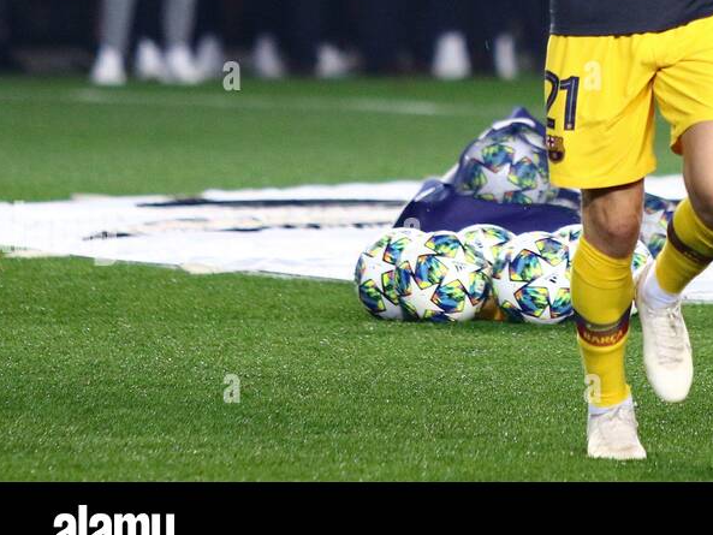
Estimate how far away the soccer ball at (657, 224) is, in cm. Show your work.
Endpoints: (662, 197), (648, 252)
Physical size ~ 17.3 cm
Size in pixels = sqrt((662 - 648)**2 + (252 - 197)**2) = 57 px
Focal length ~ 3030 px
Distance = focal length * physical size / size in pixels = 3030 * 17.3 / 57 = 919.6 cm
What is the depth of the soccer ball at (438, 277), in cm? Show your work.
Endpoints: (443, 232), (443, 323)
Physical size ~ 26.5 cm
Size in pixels = 323 - 232 = 91 px
Distance = focal length * physical size / size in pixels = 3030 * 26.5 / 91 = 882.4 cm
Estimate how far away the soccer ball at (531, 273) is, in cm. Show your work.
Endpoints: (533, 232), (533, 324)
Physical size ~ 26.7 cm
Size in pixels = 324 - 232 = 92 px
Distance = focal length * physical size / size in pixels = 3030 * 26.7 / 92 = 879.4 cm
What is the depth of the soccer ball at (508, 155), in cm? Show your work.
Endpoints: (449, 179), (550, 179)
Physical size ~ 31.1 cm
Size in pixels = 550 - 449 = 101 px
Distance = focal length * physical size / size in pixels = 3030 * 31.1 / 101 = 933.0 cm
